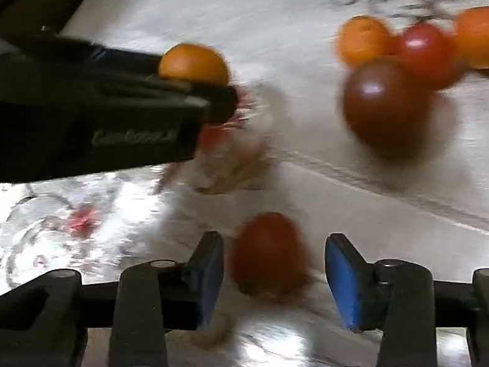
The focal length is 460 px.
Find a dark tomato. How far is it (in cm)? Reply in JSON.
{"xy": [384, 102], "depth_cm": 17.3}
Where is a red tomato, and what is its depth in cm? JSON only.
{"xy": [426, 49], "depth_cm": 19.5}
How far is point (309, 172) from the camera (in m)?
0.203
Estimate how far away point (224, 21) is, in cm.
28.0
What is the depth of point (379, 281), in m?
0.095
